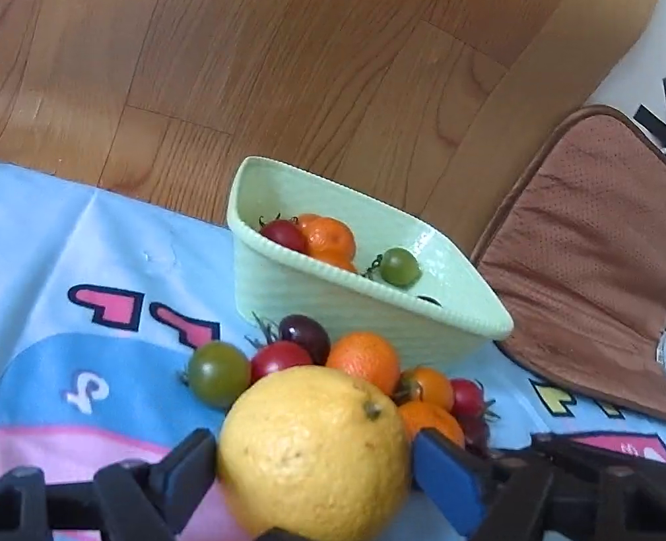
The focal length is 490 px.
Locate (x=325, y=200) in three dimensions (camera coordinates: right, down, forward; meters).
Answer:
(-0.006, -0.054, 0.381)

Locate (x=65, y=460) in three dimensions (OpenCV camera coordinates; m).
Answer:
(-0.089, 0.061, 0.136)

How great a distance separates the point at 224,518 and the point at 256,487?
36 mm

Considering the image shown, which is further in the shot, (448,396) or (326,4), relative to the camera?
(326,4)

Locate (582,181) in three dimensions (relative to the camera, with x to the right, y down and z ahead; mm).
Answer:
(238, -90, 424)

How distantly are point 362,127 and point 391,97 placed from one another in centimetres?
3.4

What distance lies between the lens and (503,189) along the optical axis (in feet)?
1.441

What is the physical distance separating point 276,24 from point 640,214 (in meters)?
0.408

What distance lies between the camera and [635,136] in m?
0.412

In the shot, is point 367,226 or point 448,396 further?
point 367,226

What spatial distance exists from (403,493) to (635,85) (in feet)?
1.512

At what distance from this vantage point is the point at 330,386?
14.2cm

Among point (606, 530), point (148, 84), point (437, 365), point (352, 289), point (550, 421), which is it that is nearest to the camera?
point (606, 530)

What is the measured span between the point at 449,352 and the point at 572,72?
28.1 cm

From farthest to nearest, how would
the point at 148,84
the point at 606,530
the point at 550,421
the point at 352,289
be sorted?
the point at 148,84 → the point at 550,421 → the point at 352,289 → the point at 606,530

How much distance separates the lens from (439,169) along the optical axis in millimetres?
417

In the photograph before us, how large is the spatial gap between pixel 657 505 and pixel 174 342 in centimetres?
19.4

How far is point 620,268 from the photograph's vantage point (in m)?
0.492

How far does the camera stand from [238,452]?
13.0 cm

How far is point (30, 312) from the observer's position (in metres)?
0.185

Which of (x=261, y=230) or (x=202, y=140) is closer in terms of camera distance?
(x=261, y=230)

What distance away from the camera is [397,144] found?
1.303 feet

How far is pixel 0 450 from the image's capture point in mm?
124
